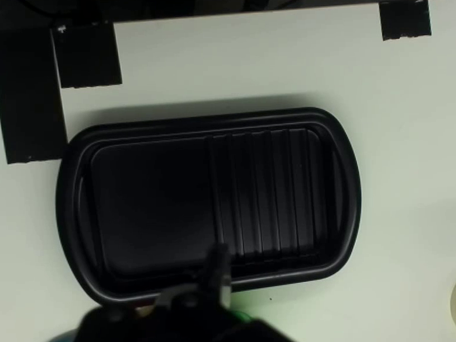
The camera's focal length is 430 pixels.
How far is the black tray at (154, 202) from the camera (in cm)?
37.1
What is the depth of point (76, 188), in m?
0.35
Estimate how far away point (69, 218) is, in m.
0.35
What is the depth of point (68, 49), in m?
0.35
